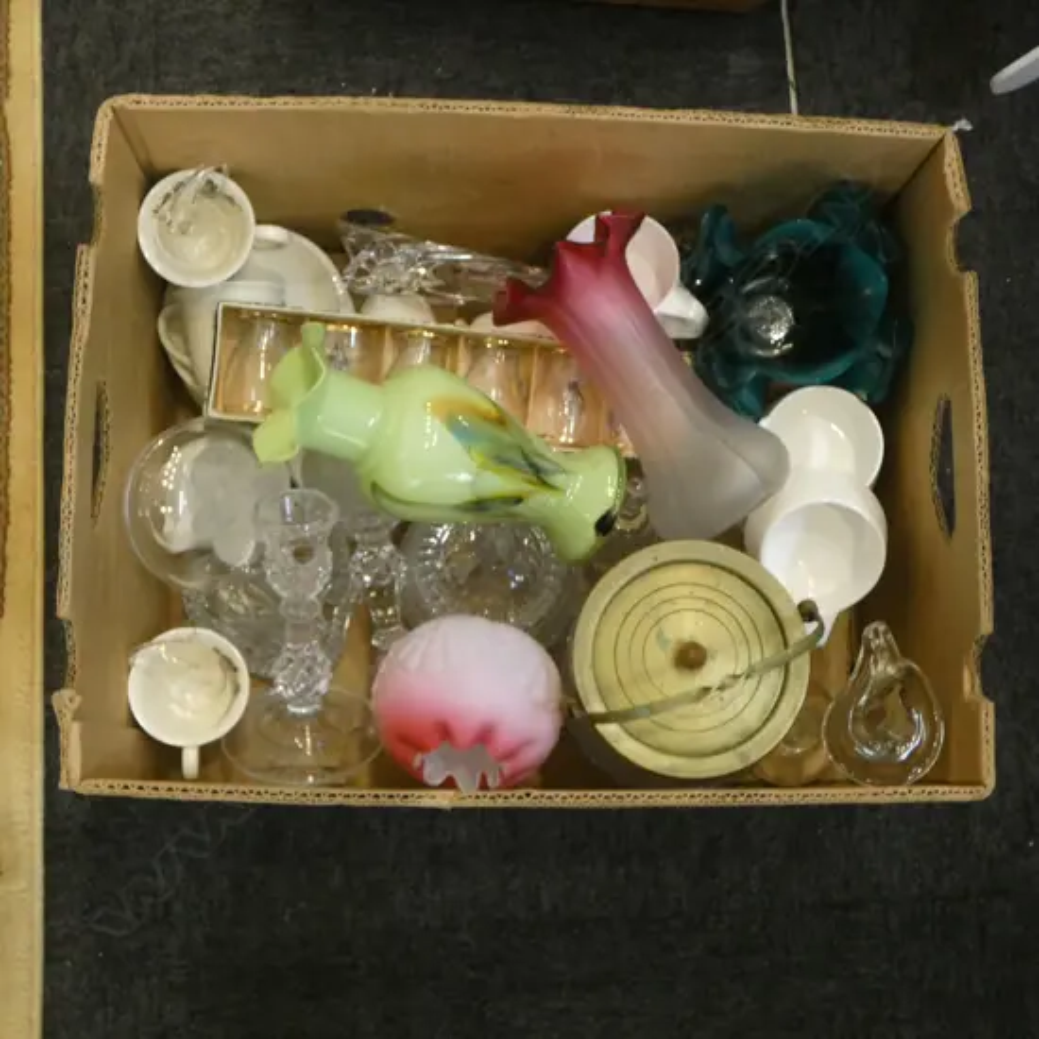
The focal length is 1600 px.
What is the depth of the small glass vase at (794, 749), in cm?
106.5
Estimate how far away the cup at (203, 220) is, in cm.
107.9
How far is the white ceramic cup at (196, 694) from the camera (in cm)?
105.2
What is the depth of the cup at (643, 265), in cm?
110.8
